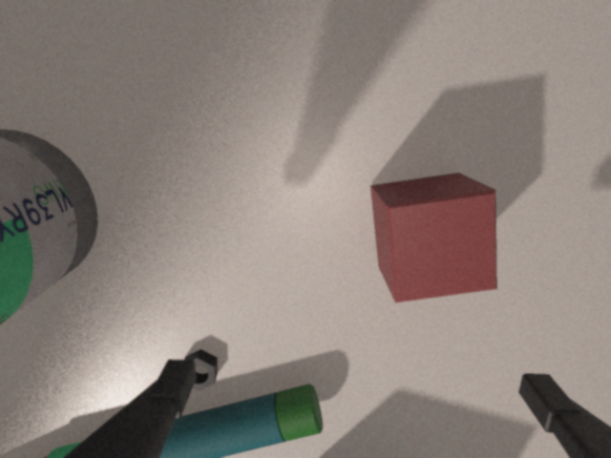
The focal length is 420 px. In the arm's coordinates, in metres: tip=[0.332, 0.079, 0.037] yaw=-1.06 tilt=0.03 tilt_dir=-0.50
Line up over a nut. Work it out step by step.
Nut: at (208, 364)
Spot straight below the gripper: (341, 299)
Offset right in the image ≈ -0.050 m
Offset up in the image ≈ -0.025 m
Image right, in the arm's axes = (cos(yaw), sin(yaw)) = (cos(-1.06), sin(-1.06)) = (0.489, -0.872)
Image up, in the arm's axes = (-sin(yaw), cos(yaw)) = (0.872, 0.489)
Move = offset right × image right + offset up × image up = -0.050 × (0.489, -0.872) + (-0.025) × (0.872, 0.489) = (-0.046, 0.031) m
New position = tip + move = (0.332, 0.079) + (-0.046, 0.031) = (0.286, 0.110) m
Distance to move = √((-0.046)² + 0.031²) = 0.055 m
Lined up before moving (within 0.02 m)? 0.055 ≥ 0.02, so no
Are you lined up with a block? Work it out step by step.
Block: at (435, 236)
Spot straight below the gripper: (341, 299)
Offset right in the image ≈ 0.023 m
Offset up in the image ≈ 0.037 m
Image right, in the arm's axes = (cos(yaw), sin(yaw)) = (cos(-1.06), sin(-1.06)) = (0.489, -0.872)
Image up, in the arm's axes = (-sin(yaw), cos(yaw)) = (0.872, 0.489)
Move = offset right × image right + offset up × image up = 0.023 × (0.489, -0.872) + 0.037 × (0.872, 0.489) = (0.044, -0.002) m
New position = tip + move = (0.332, 0.079) + (0.044, -0.002) = (0.376, 0.077) m
Distance to move = √(0.044² + (-0.002)²) = 0.044 m
Lined up (within 0.02 m)? 0.044 ≥ 0.02, so no
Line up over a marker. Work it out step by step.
Marker: at (240, 426)
Spot straight below the gripper: (341, 299)
Offset right in the image ≈ -0.037 m
Offset up in the image ≈ -0.045 m
Image right, in the arm's axes = (cos(yaw), sin(yaw)) = (cos(-1.06), sin(-1.06)) = (0.489, -0.872)
Image up, in the arm's axes = (-sin(yaw), cos(yaw)) = (0.872, 0.489)
Move = offset right × image right + offset up × image up = -0.037 × (0.489, -0.872) + (-0.045) × (0.872, 0.489) = (-0.057, 0.010) m
New position = tip + move = (0.332, 0.079) + (-0.057, 0.010) = (0.275, 0.089) m
Distance to move = √((-0.057)² + 0.010²) = 0.058 m
Lined up before moving (within 0.02 m)? 0.058 ≥ 0.02, so no
